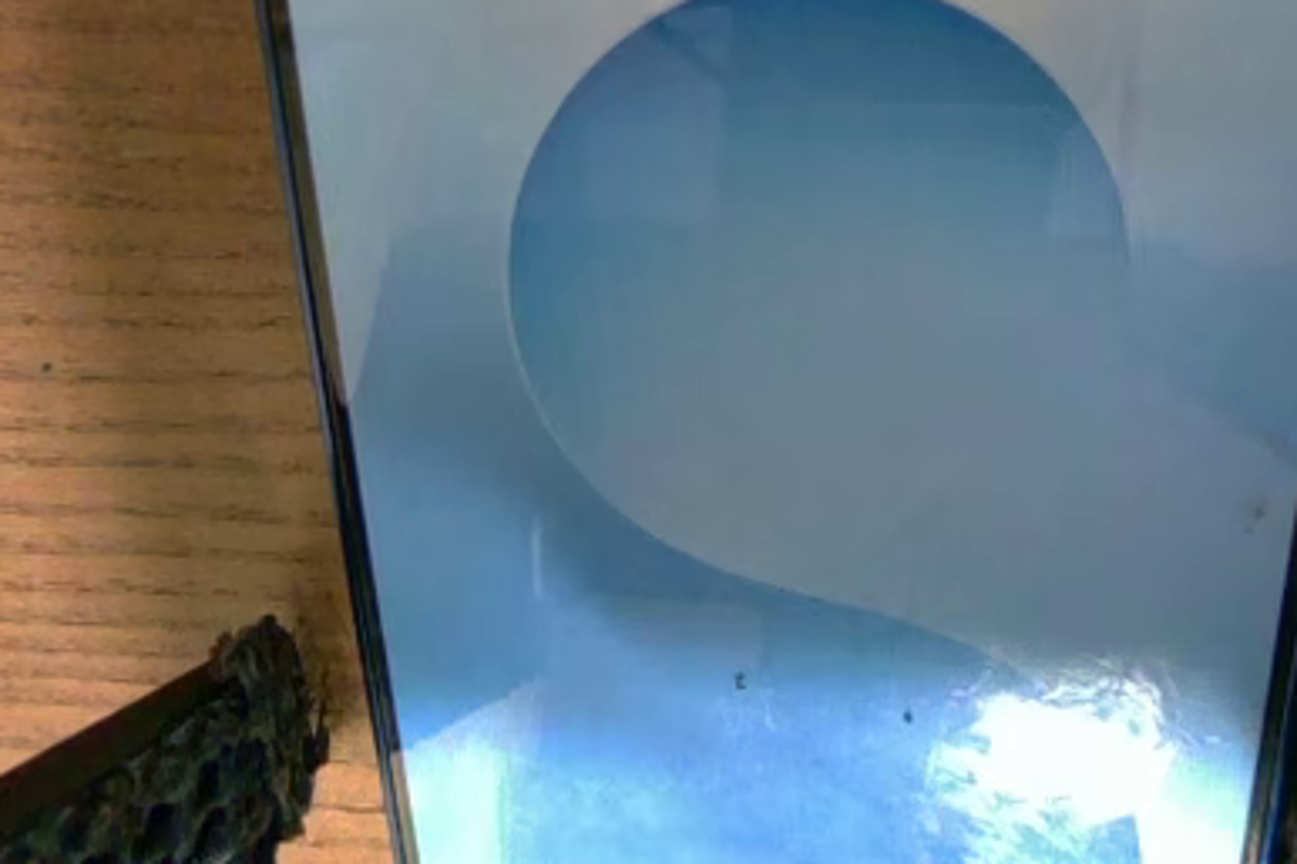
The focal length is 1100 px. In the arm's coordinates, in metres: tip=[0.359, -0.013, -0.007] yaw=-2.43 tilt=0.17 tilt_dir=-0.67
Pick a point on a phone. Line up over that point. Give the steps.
Phone: at (831, 48)
Going straight down, the gripper lands at: (774, 720)
Gap right in the image ≈ 0.004 m
Gap up in the image ≈ 0.057 m
Image right, in the arm's axes = (cos(yaw), sin(yaw)) = (cos(-2.43), sin(-2.43)) = (-0.757, -0.653)
Image up, in the arm's axes = (-sin(yaw), cos(yaw)) = (0.653, -0.757)
Move = gap right × image right + gap up × image up = 0.004 × (-0.757, -0.653) + 0.057 × (0.653, -0.757) = (0.034, -0.046) m
Target = tip + move = (0.359, -0.013) + (0.034, -0.046) = (0.393, -0.059) m
Length of the move = √(0.034² + (-0.046)²) = 0.057 m
Lined up already (within 0.02 m)? 0.057 ≥ 0.02, so no
